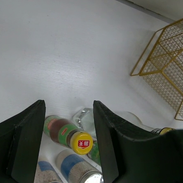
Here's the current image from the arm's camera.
Q: distance gripper fingertips→the jars at <73, 166> in inches?
A: 9.0 in
Q: Ignoring left-right and up-down, how far ahead of the fingers along the gripper's pointing direction is the sauce bottle at <70, 135> in inches?
A: 0.6 in
